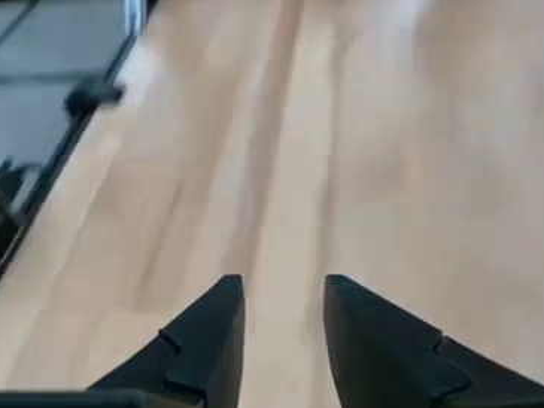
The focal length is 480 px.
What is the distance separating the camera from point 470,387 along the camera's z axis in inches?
2.38

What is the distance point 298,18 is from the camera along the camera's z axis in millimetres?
510

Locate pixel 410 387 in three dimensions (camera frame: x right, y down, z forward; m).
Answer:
(0.018, 0.025, 0.066)

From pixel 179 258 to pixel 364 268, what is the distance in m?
0.121

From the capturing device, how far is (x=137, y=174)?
38.2 cm

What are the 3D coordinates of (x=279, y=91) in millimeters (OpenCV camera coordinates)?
(6, -100, 432)

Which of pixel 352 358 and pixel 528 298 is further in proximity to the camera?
pixel 528 298

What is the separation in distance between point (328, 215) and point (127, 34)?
35.6 centimetres

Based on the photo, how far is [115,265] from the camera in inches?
12.73

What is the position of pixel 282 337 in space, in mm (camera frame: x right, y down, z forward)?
(5, 76, 275)

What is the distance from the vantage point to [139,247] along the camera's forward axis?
0.331m

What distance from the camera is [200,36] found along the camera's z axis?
51.6 cm

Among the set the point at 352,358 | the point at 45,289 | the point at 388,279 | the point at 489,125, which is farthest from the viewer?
the point at 489,125

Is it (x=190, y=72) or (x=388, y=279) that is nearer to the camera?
(x=388, y=279)

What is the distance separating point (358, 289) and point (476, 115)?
0.324 meters

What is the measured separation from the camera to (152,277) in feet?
1.028

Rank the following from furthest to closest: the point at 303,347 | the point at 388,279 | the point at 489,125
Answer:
1. the point at 489,125
2. the point at 388,279
3. the point at 303,347

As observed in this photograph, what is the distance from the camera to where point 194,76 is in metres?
0.465

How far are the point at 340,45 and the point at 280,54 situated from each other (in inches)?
2.25

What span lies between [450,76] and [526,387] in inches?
15.47

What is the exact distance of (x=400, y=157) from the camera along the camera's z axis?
0.359m

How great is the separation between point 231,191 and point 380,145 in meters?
0.117

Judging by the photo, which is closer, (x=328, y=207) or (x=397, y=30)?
(x=328, y=207)
